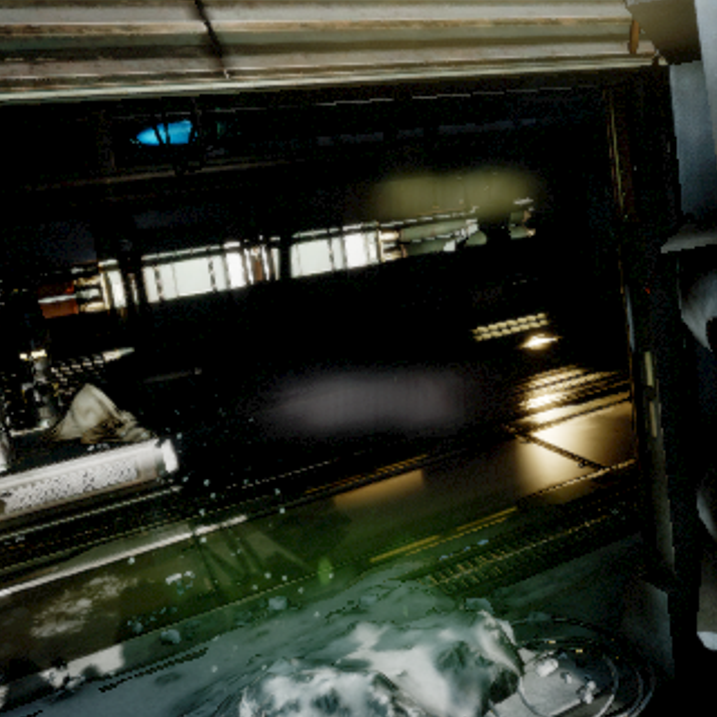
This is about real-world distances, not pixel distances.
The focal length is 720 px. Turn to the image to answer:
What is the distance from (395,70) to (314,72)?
0.30m

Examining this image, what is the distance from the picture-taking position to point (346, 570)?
18.7 feet

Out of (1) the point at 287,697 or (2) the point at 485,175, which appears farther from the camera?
(2) the point at 485,175

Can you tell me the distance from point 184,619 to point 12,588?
190 centimetres

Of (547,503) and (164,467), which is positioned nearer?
(547,503)

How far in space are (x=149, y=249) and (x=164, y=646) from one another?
6.15 metres

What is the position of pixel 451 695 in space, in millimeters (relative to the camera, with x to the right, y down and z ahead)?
(439, 1500, 3391)

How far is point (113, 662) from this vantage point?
5.06 meters

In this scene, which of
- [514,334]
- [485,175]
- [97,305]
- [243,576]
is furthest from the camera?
[485,175]

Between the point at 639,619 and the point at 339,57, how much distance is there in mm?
2885

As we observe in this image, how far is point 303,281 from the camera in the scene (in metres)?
10.8

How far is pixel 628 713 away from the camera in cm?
314

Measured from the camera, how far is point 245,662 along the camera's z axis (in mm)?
4685

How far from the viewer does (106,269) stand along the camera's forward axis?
9.83 metres

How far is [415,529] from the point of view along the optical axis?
623 centimetres

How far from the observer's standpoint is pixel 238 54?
2331 millimetres

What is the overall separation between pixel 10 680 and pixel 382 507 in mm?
3067

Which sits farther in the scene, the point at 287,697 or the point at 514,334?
the point at 514,334

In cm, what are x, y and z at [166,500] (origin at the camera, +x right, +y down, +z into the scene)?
(-193, 142, 779)

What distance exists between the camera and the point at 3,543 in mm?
7508

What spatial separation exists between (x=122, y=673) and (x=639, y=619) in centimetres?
328

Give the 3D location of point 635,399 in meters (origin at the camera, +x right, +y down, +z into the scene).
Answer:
(1.28, 0.18, 3.24)

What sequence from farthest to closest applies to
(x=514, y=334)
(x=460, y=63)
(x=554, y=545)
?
1. (x=514, y=334)
2. (x=554, y=545)
3. (x=460, y=63)
